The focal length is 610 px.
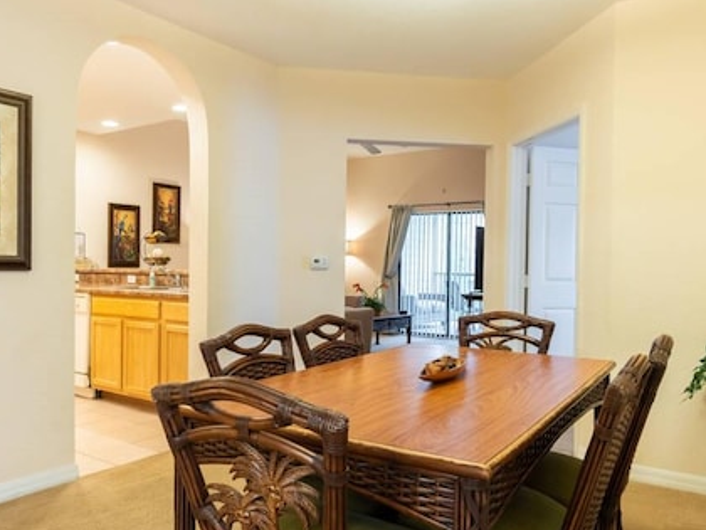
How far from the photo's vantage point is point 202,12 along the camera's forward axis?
11.0 ft

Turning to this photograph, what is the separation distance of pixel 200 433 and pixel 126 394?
3627 mm

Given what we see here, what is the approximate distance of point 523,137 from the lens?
4.46 meters

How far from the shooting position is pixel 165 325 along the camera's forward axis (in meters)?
4.20

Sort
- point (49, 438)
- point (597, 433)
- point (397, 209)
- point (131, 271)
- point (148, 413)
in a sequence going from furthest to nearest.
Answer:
point (397, 209) > point (131, 271) > point (148, 413) > point (49, 438) > point (597, 433)

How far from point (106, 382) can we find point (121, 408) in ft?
0.81

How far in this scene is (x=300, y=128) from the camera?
4346mm

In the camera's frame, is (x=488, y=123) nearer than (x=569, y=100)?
No

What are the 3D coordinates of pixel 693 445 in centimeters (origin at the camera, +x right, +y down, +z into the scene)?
(169, 90, 319)

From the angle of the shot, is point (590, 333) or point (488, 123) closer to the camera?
point (590, 333)

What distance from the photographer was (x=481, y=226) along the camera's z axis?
942 centimetres

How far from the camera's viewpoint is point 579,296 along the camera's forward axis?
3.70 m

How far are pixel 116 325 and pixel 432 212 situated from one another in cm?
614

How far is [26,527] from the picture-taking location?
7.92 ft

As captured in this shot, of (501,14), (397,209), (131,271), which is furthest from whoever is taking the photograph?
(397,209)

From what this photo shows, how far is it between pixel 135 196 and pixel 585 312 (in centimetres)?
484

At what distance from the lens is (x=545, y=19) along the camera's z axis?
11.6 feet

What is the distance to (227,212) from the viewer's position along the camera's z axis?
3.89 metres

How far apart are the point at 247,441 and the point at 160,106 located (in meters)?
5.01

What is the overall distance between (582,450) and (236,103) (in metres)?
2.97

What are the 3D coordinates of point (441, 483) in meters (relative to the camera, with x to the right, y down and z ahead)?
(0.17, 0.44, 1.24)

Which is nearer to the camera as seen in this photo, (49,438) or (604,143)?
(49,438)

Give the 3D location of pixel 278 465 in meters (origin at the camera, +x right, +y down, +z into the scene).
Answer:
(-0.14, 0.37, 1.11)
